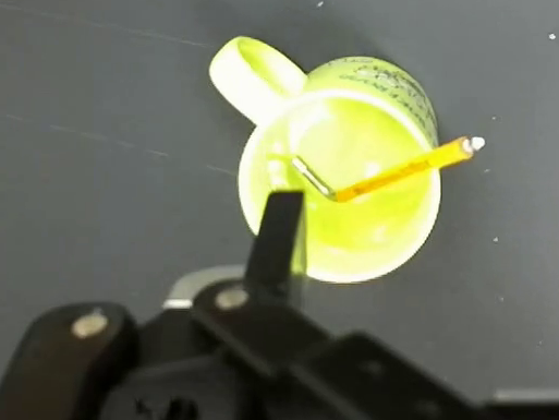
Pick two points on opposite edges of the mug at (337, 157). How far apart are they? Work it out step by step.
Real size ≈ 12.2 cm
Endpoints: (216, 55), (428, 234)
Size in pixels = √((428 - 216)² + (234 - 55)²) = 277 px
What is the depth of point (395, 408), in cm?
8.5
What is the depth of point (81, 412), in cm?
9.1
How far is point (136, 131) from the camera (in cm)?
44.0
